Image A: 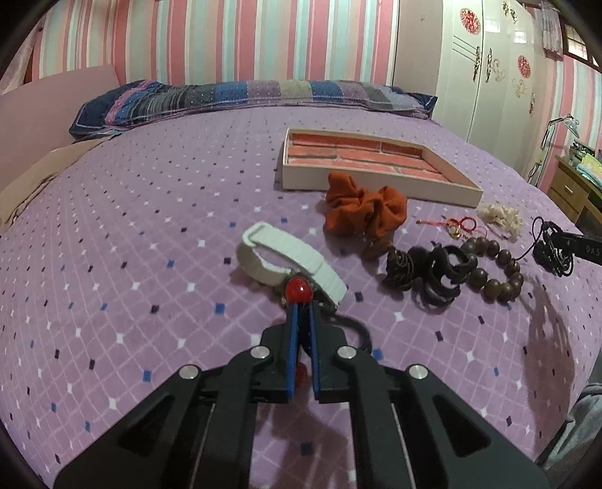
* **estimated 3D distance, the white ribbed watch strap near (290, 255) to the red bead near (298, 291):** 3 centimetres
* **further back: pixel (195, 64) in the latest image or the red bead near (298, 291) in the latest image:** Pixel (195, 64) in the latest image
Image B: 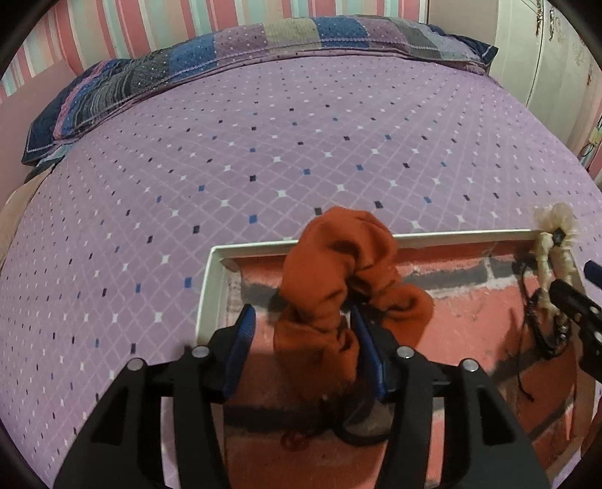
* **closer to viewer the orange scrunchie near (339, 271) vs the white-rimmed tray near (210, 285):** The orange scrunchie
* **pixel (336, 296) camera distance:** 10 centimetres
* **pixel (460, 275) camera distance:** 15 centimetres
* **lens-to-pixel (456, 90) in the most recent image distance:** 37 centimetres
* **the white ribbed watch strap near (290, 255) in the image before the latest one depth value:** 15 centimetres
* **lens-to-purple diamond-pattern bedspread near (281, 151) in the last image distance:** 24 centimetres
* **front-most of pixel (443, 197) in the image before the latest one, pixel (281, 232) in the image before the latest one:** Pixel (281, 232) in the image before the latest one
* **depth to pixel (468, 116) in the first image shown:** 113 centimetres
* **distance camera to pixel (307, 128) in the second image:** 26 centimetres
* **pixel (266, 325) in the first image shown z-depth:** 15 centimetres
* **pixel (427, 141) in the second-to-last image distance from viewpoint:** 63 centimetres
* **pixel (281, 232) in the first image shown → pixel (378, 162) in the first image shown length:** 34 centimetres
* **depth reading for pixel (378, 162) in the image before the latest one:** 41 centimetres
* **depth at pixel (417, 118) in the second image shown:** 27 centimetres
